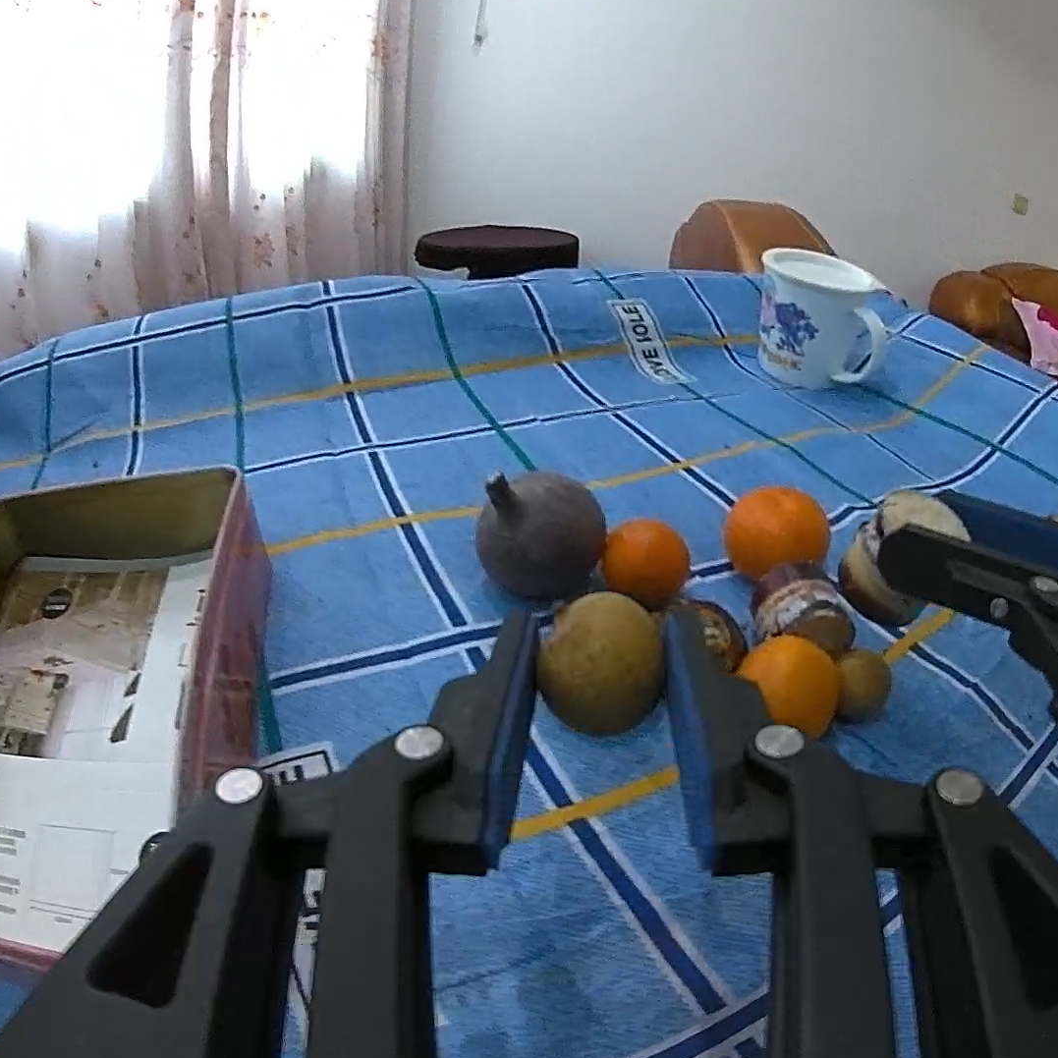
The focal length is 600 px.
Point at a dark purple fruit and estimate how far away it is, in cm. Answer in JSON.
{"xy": [539, 532], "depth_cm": 21.5}
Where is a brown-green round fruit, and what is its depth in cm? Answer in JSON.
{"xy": [600, 663], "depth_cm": 10.6}
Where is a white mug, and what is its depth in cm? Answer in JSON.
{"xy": [818, 330], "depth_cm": 43.7}
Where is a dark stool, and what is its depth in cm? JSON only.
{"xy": [497, 250], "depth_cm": 195.2}
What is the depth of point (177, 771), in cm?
10.0
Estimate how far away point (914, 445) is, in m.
0.390
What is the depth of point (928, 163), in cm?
211.2
